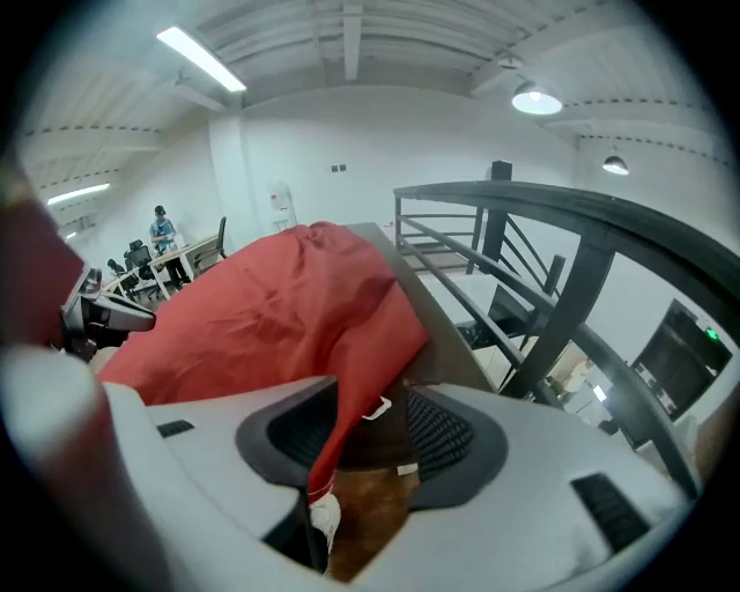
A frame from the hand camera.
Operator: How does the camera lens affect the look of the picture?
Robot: The wide fisheye lens makes straight lines look curved and leaves the corners black.
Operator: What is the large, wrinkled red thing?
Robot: A piece of red fabric
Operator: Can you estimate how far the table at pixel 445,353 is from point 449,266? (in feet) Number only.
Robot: 5.7
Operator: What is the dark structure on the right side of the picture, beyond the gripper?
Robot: It is a dark railing with posts and horizontal bars.
